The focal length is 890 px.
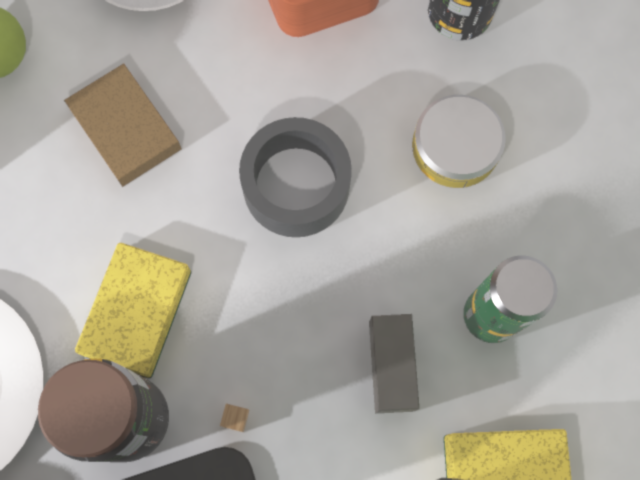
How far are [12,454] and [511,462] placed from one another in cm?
42.9

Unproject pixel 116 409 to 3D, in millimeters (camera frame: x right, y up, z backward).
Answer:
(-148, -124, -647)

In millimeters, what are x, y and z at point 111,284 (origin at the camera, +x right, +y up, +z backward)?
(-188, -40, -800)

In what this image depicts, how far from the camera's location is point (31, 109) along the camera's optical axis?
2.849 feet

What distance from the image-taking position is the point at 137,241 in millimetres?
837

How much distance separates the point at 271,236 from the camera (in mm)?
839

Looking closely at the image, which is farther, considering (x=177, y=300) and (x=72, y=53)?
(x=72, y=53)

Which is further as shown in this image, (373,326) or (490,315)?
(373,326)

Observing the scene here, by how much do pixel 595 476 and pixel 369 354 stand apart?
0.227 m

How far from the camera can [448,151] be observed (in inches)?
32.48

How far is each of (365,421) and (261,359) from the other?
0.109 m

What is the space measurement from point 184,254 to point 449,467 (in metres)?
0.309

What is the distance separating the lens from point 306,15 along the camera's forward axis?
85.1cm

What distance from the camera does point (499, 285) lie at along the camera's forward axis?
69.3 centimetres

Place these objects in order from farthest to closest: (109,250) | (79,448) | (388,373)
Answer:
1. (109,250)
2. (388,373)
3. (79,448)

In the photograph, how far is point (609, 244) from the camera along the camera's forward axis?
84.1 centimetres

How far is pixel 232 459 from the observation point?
779 millimetres
